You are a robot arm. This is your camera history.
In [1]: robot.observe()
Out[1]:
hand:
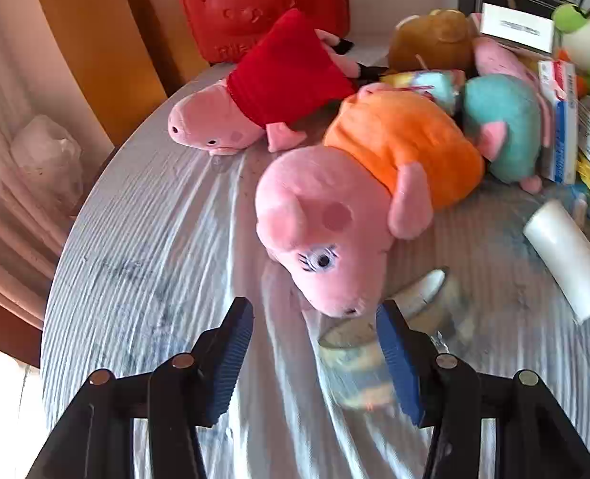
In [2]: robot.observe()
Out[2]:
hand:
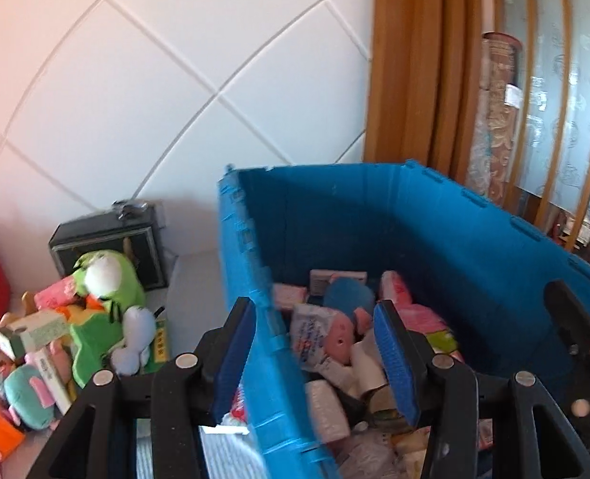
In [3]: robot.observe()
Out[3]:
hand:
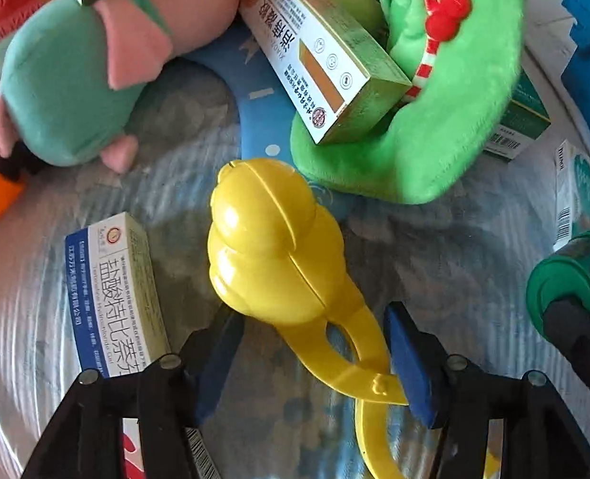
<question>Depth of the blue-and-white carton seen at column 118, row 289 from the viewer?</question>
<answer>0.097 m</answer>
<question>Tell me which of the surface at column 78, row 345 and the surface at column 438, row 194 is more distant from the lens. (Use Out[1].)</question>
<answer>the surface at column 78, row 345</answer>
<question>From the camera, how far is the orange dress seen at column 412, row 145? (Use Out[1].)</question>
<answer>0.171 m</answer>
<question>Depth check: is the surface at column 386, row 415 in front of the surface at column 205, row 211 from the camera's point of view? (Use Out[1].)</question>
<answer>yes</answer>
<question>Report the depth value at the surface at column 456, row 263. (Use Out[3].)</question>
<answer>0.131 m</answer>
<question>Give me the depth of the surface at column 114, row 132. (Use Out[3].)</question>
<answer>0.131 m</answer>
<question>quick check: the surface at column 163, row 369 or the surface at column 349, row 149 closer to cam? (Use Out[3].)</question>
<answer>the surface at column 163, row 369</answer>
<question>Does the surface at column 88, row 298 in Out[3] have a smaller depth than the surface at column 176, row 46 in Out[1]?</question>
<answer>yes</answer>
